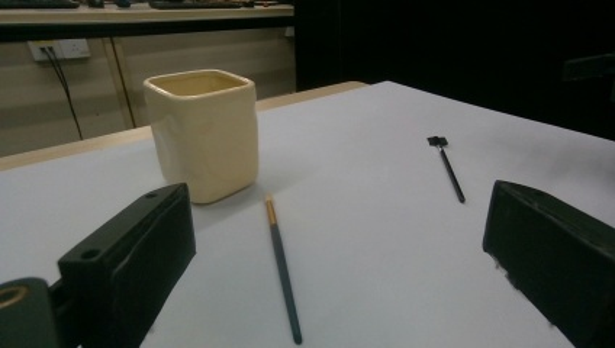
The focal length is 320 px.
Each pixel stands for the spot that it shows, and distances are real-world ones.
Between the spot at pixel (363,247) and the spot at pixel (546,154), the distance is 34.1 cm.
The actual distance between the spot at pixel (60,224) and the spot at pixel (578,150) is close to 63.7 cm.
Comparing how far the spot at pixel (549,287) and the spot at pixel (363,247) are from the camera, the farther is the spot at pixel (363,247).
